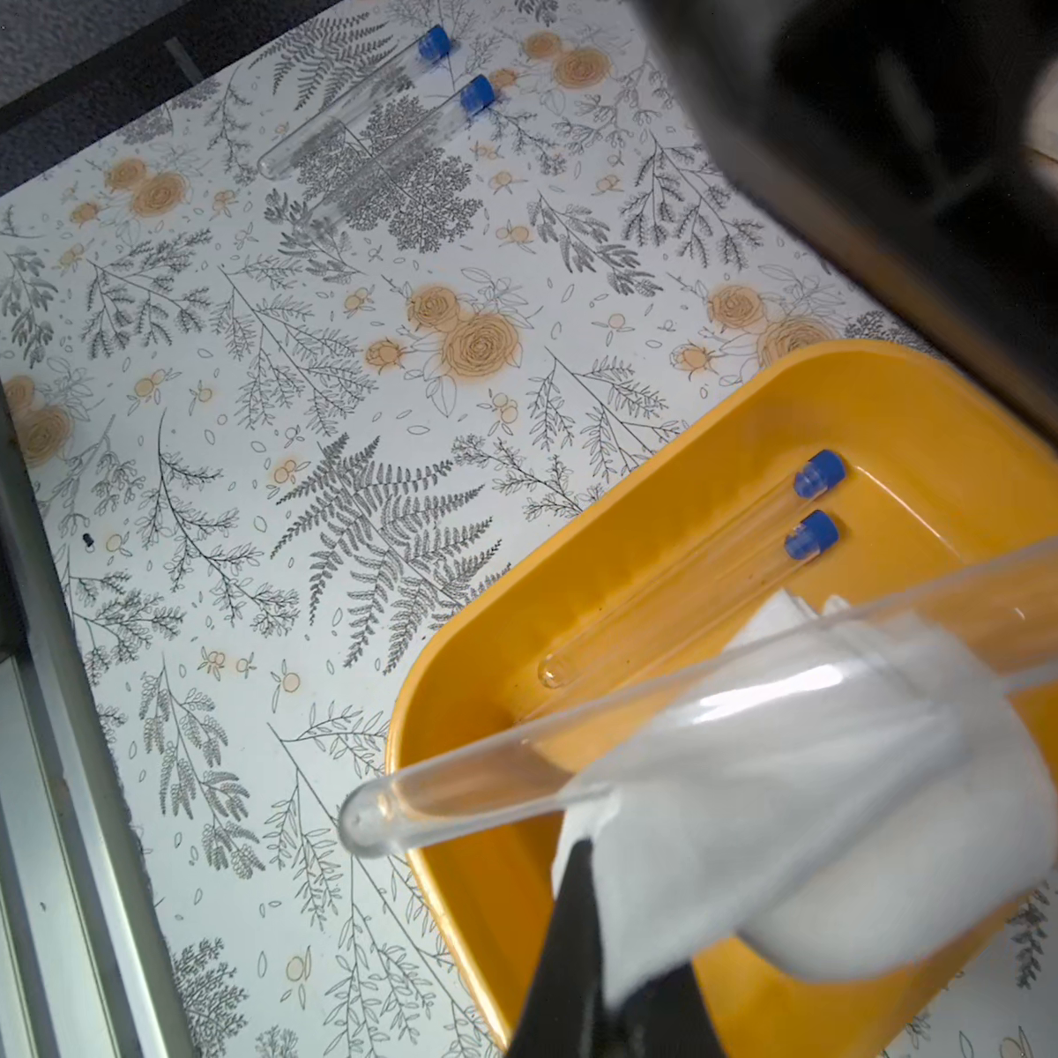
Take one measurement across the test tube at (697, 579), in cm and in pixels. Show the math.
Physical size ≈ 2.8 cm
Edge pixels: (682, 558), (725, 615)
Size in the image = √((725 - 682)² + (615 - 558)²) = 71 px
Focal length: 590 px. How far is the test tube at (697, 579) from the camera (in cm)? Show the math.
Distance = focal length · physical size / size in the image = 590 · 2.8 / 71 = 23.3 cm
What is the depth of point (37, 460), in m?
0.316
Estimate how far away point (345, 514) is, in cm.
25.5
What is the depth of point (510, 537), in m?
0.250
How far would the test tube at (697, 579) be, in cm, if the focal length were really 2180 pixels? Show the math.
Distance = focal length · physical size / size in the image = 2180 · 2.8 / 71 = 86.0 cm
